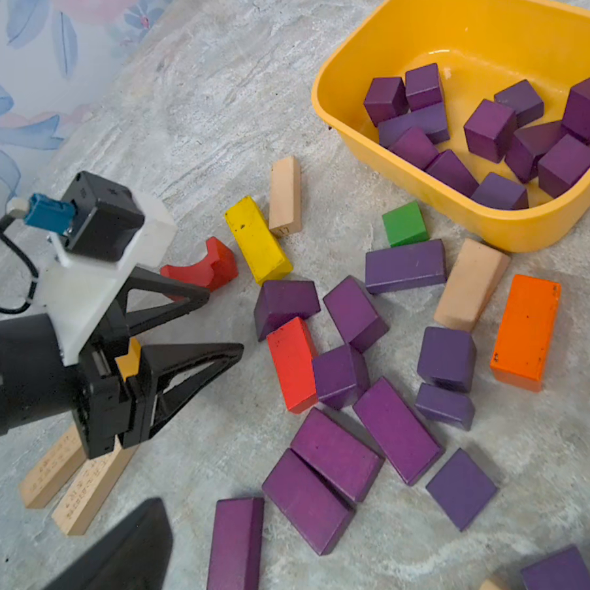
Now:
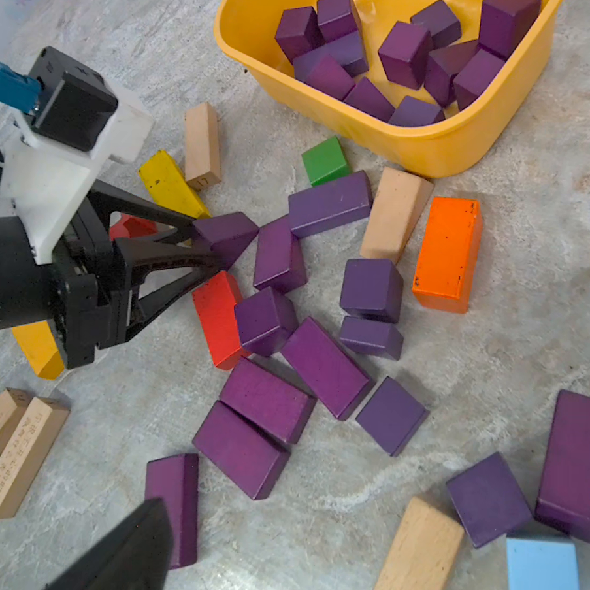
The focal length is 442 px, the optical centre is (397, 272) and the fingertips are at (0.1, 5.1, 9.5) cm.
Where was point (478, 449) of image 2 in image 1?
[549, 536]
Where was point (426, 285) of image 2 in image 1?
[505, 363]
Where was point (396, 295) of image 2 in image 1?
[470, 365]
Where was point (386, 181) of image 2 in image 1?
[465, 251]
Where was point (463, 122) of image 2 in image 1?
[551, 211]
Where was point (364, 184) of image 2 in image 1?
[440, 253]
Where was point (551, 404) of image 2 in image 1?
out of view
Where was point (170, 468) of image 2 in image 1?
[240, 510]
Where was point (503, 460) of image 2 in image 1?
[578, 553]
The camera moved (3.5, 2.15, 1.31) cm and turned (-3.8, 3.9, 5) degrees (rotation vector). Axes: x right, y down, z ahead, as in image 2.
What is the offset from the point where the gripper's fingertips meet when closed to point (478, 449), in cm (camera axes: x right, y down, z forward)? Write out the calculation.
Same point in image 1: (549, 536)
Lens distortion: small
With the camera's turn undone = (549, 536) rotated by (3.8, -3.9, -5) degrees = (531, 481)
Parallax in x = 531 - 478 = 53 px
Pixels from centre = 531 - 397 = 134 px
Depth = (focal length * move right - pixels from centre * move ahead) / parallax = (442 * 3.5 - 134 * 1.31) / 53 = (1547 - 175.54) / 53 = 1371.46 / 53 = 25.9 cm
Right of the camera ≈ 4.8 cm
Down from the camera ≈ 9.7 cm
Offset = (right, down, depth) - fingertips = (4.8, 9.7, 25.9) - (0.1, 5.1, 9.5) = (4.7, 4.6, 16.4) cm
Between the fingers? no
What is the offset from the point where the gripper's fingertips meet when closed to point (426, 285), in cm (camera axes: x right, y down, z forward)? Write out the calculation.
Same point in image 1: (505, 363)
Lens distortion: small
With the camera's turn undone = (505, 363) rotated by (3.8, -3.9, -5) degrees = (479, 324)
Parallax in x = 479 - 426 = 53 px
Pixels from centre = 479 - 397 = 82 px
Depth = (focal length * move right - pixels from centre * move ahead) / parallax = (442 * 3.5 - 82 * 1.31) / 53 = (1547 - 107.42) / 53 = 1439.58 / 53 = 27.2 cm
Right of the camera = (x - centre x) * depth / focal length = (426 - 397) * 27.2 / 442 = 1.8 cm
Down from the camera = (y - centre y) * depth / focal length = (285 - 272) * 27.2 / 442 = 0.8 cm
Offset = (right, down, depth) - fingertips = (1.8, 0.8, 27.2) - (0.1, 5.1, 9.5) = (1.7, -4.3, 17.7) cm
Between the fingers? no
